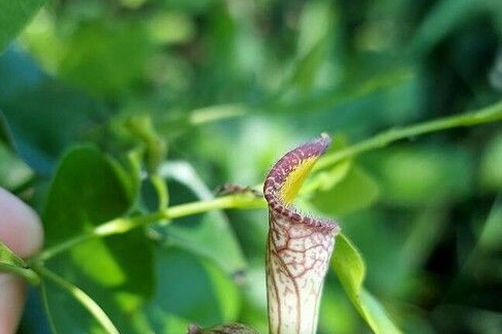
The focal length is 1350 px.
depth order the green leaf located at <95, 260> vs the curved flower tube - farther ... The green leaf
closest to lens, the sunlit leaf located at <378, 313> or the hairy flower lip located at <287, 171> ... The hairy flower lip
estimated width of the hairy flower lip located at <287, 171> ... 1 centimetre
